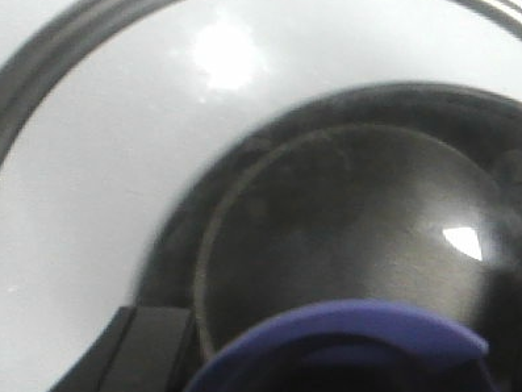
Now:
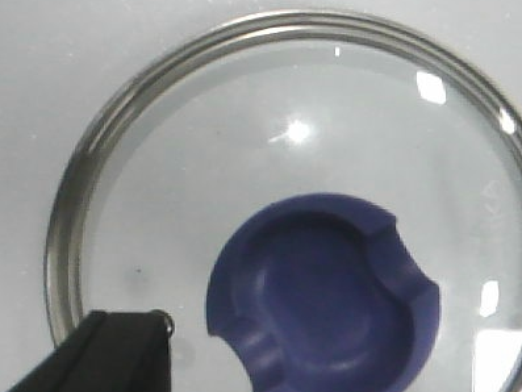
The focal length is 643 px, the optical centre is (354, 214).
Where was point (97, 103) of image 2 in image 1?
out of view
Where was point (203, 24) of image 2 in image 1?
out of view
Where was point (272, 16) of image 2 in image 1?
out of view
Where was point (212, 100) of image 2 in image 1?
out of view
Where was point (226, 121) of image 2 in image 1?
out of view
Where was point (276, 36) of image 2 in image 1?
out of view
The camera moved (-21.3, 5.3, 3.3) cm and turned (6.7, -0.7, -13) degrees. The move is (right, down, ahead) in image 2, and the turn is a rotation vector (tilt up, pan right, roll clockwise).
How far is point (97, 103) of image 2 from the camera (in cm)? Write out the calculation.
Match in image 1: out of view, so can't triangulate
Depth ≈ 21.2 cm
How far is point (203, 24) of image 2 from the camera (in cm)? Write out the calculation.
Match in image 1: out of view, so can't triangulate
Depth ≈ 21.4 cm
